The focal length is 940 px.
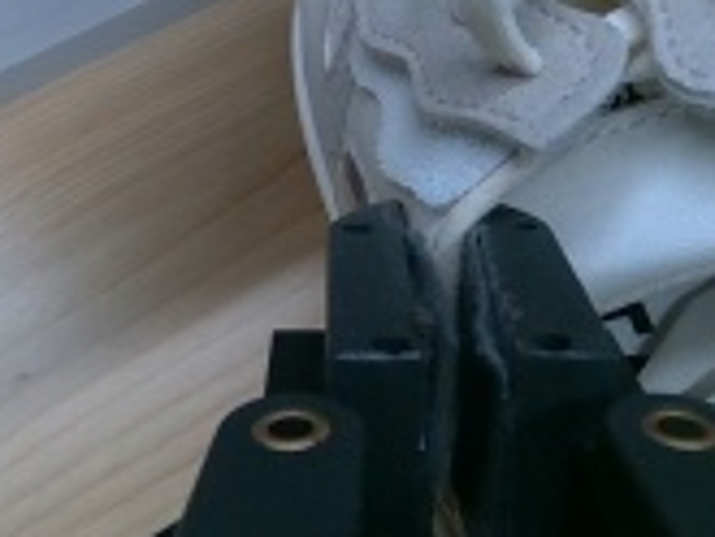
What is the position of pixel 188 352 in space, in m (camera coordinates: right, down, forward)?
(-0.038, 0.019, 0.210)

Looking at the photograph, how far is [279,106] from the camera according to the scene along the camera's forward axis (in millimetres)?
229

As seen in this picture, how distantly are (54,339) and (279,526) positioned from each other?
0.160m

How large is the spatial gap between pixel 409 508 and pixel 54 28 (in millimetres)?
178

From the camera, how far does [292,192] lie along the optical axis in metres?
0.222

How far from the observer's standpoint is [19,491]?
0.659 feet

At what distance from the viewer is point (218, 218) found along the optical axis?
0.721 ft

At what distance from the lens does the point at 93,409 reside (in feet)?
0.677

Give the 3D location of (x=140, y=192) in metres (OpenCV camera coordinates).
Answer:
(-0.051, -0.018, 0.221)

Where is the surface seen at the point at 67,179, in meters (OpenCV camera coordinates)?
(-0.069, -0.021, 0.221)

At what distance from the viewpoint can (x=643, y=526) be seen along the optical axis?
0.065m

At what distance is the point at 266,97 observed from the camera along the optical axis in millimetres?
229

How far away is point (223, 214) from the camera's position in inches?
8.66

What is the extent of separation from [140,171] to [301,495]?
0.169 metres

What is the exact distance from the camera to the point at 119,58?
0.231 meters

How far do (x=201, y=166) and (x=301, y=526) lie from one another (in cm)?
16.9
